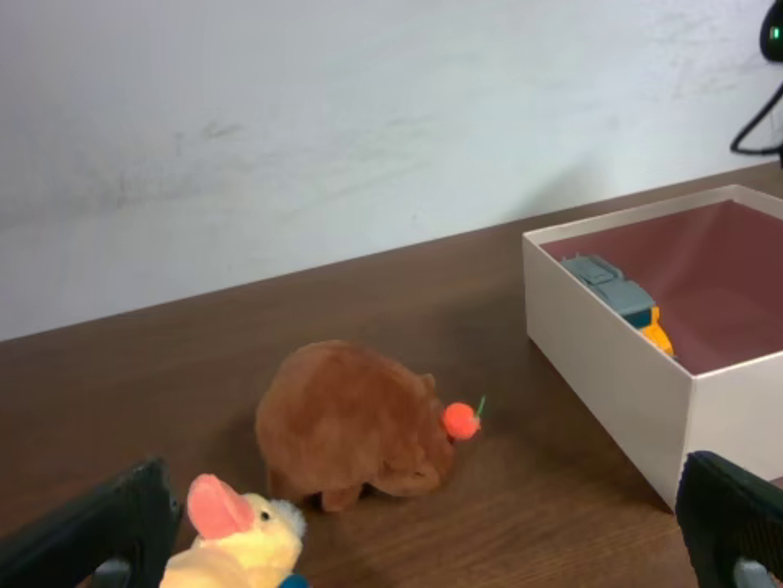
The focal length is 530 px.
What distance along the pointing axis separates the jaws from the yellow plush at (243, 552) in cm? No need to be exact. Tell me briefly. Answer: 9 centimetres forward.
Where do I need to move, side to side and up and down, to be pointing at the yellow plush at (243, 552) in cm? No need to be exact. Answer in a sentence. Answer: Jog 9 centimetres left and 14 centimetres down.
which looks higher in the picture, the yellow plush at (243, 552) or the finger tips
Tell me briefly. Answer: In the picture, the finger tips appear higher than the yellow plush at (243, 552).
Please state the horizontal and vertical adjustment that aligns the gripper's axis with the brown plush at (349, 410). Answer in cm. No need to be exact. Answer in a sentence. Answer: You'd move 4 centimetres left and 11 centimetres down.
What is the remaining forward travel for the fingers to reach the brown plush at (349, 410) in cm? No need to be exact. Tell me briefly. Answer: 16 centimetres or so.
